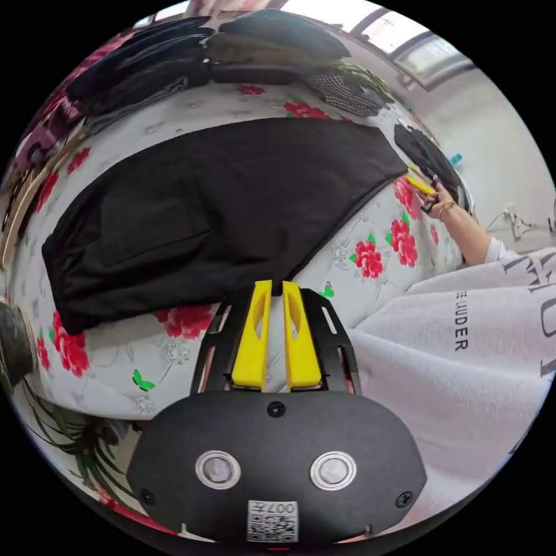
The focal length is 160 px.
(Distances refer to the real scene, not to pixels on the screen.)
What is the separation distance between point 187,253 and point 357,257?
0.273 meters

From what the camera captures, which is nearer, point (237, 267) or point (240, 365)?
point (240, 365)

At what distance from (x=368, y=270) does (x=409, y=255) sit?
177 millimetres

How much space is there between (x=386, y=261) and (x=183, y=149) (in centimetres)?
43.8

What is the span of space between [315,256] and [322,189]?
12.4 centimetres

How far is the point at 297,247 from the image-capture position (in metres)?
0.228

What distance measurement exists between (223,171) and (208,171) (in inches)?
0.91

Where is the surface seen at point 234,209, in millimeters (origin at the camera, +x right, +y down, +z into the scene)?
(-62, -100, 204)

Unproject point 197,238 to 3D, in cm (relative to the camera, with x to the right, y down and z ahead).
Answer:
(-10.4, -5.6, 18.7)

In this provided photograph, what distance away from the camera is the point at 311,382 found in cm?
6.1

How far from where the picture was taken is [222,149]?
206mm

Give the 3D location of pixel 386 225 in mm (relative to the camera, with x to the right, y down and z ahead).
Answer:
(242, -130, 313)

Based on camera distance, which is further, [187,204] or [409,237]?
[409,237]

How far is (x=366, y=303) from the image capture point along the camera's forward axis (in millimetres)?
272

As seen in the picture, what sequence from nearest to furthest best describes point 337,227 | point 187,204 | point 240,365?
point 240,365 → point 187,204 → point 337,227

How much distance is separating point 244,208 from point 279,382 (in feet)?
0.822

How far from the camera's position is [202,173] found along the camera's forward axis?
194 mm

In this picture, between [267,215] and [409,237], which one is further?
[409,237]

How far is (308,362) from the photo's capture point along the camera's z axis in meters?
0.068

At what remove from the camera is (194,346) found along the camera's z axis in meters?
0.181

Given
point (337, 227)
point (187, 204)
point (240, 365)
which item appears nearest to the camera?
point (240, 365)

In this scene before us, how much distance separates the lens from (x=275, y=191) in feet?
0.741

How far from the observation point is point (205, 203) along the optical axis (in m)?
0.195
